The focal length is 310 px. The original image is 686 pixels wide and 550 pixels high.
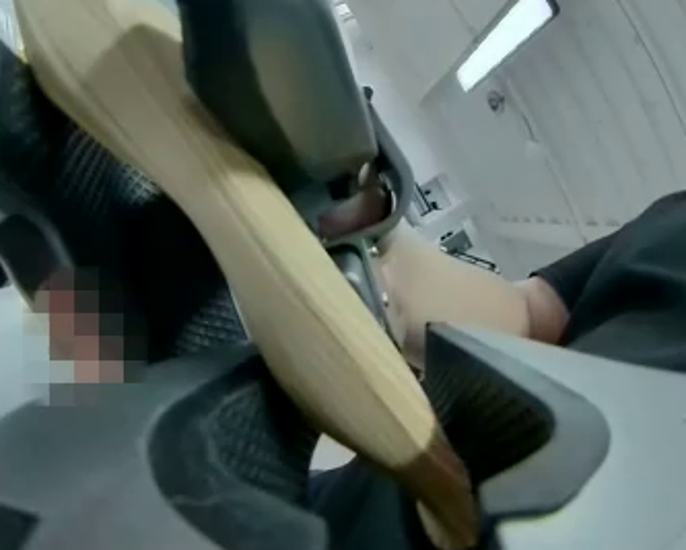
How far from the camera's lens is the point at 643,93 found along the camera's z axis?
3.445ft

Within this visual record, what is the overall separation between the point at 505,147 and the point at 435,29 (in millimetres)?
1302

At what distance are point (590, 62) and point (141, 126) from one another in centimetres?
223.0

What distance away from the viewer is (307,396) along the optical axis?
0.257 feet

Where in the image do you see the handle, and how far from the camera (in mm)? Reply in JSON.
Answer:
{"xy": [252, 252], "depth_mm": 68}

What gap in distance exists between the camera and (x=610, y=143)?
4.822ft

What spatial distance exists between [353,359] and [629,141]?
229.5 centimetres

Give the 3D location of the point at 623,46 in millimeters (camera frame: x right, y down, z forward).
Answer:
(1517, -1113, 962)

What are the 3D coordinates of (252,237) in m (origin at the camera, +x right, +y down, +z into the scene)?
(-0.020, -0.007, 0.067)

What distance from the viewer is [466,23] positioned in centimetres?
179.3

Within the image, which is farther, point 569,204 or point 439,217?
point 439,217

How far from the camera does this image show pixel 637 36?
85.3 centimetres

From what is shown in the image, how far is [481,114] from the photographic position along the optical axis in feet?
8.024

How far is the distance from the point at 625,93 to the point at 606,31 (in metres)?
0.385

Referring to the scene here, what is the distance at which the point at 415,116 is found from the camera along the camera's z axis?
11.164 ft

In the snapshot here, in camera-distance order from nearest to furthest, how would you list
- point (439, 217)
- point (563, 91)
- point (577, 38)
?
1. point (577, 38)
2. point (563, 91)
3. point (439, 217)

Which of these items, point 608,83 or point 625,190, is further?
point 625,190

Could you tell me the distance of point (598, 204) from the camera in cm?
190.7
